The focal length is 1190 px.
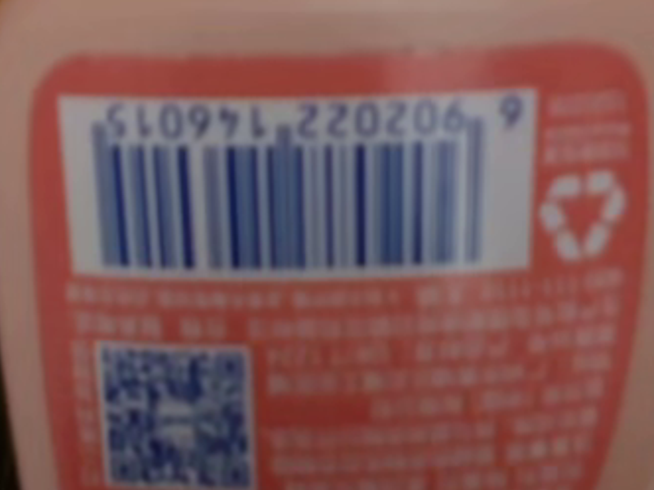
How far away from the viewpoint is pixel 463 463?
82mm

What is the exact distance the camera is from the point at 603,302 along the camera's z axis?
82mm

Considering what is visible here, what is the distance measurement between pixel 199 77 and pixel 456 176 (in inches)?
0.68

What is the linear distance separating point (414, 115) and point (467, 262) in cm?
1.1

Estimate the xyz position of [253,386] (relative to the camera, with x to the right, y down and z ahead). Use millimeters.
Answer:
(-5, 10, 80)

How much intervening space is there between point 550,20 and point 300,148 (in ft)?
0.057

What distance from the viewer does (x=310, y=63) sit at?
0.244 feet

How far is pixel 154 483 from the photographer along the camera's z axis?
0.082 metres

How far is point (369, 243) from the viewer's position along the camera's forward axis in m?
0.077

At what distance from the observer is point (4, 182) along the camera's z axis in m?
0.079

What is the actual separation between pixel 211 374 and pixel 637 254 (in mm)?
30

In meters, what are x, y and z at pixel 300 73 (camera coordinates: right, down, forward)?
(-0.002, -0.011, 0.075)

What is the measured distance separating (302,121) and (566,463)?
3.1 centimetres

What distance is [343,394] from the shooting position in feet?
0.262

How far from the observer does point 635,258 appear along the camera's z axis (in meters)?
0.082

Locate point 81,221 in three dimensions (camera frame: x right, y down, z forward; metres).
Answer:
(-0.016, -0.002, 0.078)

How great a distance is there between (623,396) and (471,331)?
0.013 metres

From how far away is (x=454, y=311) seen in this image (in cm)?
7.9
